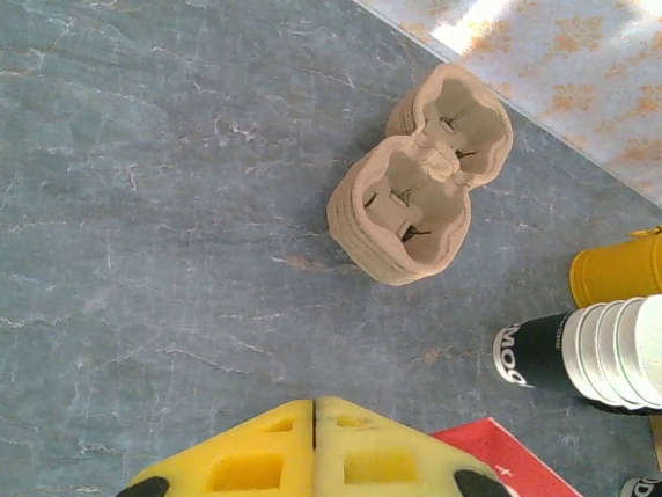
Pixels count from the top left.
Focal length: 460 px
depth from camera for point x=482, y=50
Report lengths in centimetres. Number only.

55.9

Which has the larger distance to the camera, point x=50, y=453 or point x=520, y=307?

point x=520, y=307

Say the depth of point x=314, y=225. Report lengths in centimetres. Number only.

42.7

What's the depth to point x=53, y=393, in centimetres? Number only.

31.0

